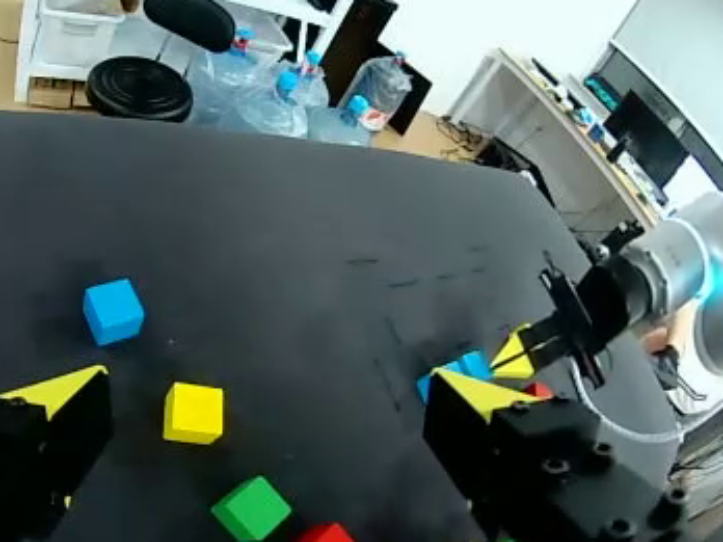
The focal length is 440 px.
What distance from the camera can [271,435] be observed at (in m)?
0.28

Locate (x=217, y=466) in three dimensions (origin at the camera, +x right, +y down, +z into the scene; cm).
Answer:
(-8.5, 12.8, 25.0)

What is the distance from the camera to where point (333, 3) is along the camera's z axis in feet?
5.08

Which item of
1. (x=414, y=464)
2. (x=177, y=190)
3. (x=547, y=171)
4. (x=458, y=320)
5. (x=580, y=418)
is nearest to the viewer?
(x=580, y=418)

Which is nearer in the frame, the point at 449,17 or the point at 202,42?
the point at 202,42

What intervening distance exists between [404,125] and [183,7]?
1.65 metres

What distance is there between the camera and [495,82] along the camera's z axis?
3.03 meters

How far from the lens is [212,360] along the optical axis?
29.3cm

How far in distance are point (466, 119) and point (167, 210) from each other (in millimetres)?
3277

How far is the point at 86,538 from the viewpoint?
176mm

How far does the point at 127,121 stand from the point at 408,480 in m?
0.42

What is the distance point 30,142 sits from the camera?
0.29m

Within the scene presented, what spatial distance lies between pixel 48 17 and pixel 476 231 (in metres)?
1.42

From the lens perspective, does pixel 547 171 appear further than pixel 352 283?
Yes

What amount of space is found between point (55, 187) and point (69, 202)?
20mm

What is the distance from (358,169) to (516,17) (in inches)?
106.76

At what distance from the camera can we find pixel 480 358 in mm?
410

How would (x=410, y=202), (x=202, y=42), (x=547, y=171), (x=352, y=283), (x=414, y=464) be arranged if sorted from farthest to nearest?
(x=547, y=171)
(x=202, y=42)
(x=410, y=202)
(x=352, y=283)
(x=414, y=464)

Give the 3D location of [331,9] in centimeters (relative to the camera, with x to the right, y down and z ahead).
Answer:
(-8.2, -105.5, 155.0)

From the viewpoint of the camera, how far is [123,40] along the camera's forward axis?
49.58 inches

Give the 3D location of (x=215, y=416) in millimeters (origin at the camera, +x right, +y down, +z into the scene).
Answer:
(-83, 88, 240)

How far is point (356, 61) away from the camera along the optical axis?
6.360ft

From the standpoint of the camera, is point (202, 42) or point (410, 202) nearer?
point (410, 202)
